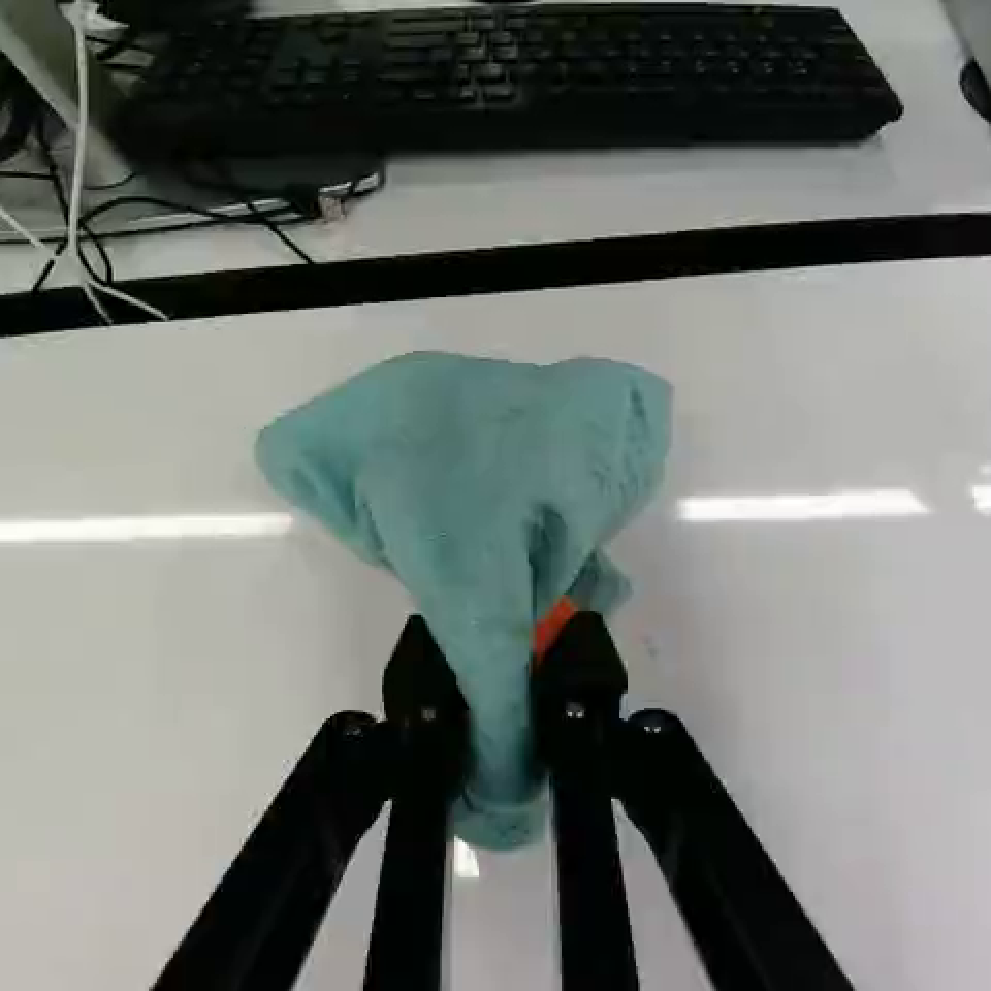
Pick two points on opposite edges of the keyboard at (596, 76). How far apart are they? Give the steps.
Actual size ≈ 43.1 cm
Edges: (131, 91), (876, 67)
Apparent size = √((876 − 131)² + (91 − 67)²) = 745 px
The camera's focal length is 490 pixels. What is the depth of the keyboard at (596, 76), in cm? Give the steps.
Distance = focal length × actual size ÷ apparent size = 490 × 43.1 ÷ 745 = 28.3 cm
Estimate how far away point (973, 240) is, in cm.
26.8
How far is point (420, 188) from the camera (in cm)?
28.9
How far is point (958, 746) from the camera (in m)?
0.18
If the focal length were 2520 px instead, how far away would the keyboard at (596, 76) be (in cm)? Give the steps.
Distance = focal length × actual size ÷ apparent size = 2520 × 43.1 ÷ 745 = 145.8 cm
